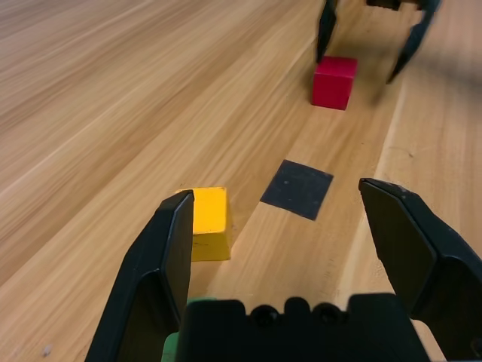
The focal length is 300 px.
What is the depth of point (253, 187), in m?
0.273
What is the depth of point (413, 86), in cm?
35.2
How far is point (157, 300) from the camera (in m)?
0.080
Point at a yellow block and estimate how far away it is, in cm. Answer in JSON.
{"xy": [208, 222], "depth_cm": 20.4}
